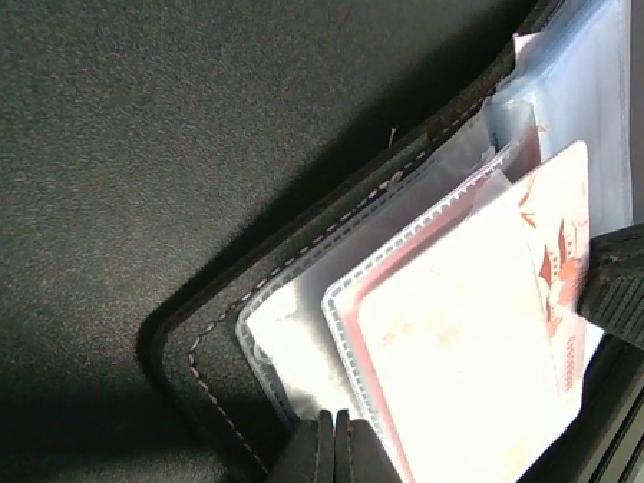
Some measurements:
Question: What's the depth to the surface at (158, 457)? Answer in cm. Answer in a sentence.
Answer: Relative to the camera, the surface at (158, 457) sits at a depth of 7.8 cm.

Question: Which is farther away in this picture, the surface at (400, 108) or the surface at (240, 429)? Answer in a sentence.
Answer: Comparing how far the surface at (400, 108) and the surface at (240, 429) are from the camera, the farther is the surface at (400, 108).

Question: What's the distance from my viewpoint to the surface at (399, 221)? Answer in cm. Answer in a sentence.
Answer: The distance from the camera to the surface at (399, 221) is 9.2 cm.

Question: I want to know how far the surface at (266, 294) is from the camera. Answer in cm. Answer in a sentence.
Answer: The distance between the lens and the surface at (266, 294) is 8.1 cm.

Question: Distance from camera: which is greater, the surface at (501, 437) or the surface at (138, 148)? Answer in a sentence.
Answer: Of the surface at (501, 437) and the surface at (138, 148), the more remote from the camera is the surface at (501, 437).

